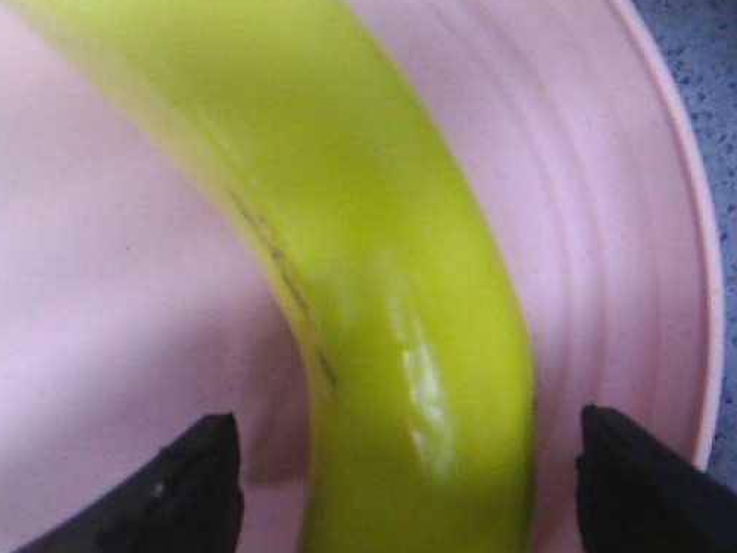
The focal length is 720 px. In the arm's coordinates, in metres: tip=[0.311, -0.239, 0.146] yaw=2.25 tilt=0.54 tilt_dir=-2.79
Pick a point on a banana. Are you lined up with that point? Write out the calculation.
Banana: at (247, 69)
Going straight down, the gripper lands at: (407, 497)
Gap right in the picture ≈ -0.029 m
Gap up in the picture ≈ 0.058 m
Picture right, in the arm's axes = (cos(yaw), sin(yaw)) = (cos(2.25), sin(2.25)) = (-0.628, 0.778)
Picture up, in the arm's axes = (-sin(yaw), cos(yaw)) = (-0.778, -0.628)
Move = gap right × picture right + gap up × picture up = -0.029 × (-0.628, 0.778) + 0.058 × (-0.778, -0.628) = (-0.027, -0.059) m
Goal = tip + move = (0.311, -0.239) + (-0.027, -0.059) = (0.284, -0.298) m
Length of the move = √((-0.027)² + (-0.059)²) = 0.065 m
Lined up (within 0.02 m)? 0.065 ≥ 0.02, so no
